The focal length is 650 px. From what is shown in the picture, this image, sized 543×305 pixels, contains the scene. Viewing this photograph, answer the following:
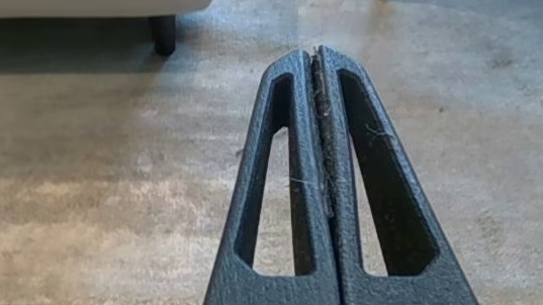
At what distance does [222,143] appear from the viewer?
962 millimetres

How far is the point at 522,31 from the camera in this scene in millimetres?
1098

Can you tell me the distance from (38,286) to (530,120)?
2.398 ft

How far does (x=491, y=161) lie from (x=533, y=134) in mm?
85

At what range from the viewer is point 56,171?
935mm

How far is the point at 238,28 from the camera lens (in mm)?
1108

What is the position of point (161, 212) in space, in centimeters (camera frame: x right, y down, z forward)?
(-15.1, 8.1, 89.3)

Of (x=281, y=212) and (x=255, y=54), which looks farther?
(x=255, y=54)

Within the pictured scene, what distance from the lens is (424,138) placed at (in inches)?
37.93

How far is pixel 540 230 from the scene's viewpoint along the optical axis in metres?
0.871

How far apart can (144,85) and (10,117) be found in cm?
20.9

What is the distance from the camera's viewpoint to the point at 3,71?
3.449ft

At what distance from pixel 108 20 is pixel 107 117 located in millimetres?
220

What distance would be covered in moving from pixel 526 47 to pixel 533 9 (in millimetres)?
101

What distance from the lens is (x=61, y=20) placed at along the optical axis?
111.9 centimetres

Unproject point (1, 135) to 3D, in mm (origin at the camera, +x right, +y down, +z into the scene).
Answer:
(-407, -26, 973)

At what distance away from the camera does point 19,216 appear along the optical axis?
2.928 feet

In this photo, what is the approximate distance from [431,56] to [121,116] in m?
0.507

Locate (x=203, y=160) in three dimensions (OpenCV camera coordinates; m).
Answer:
(-0.099, 0.010, 0.945)
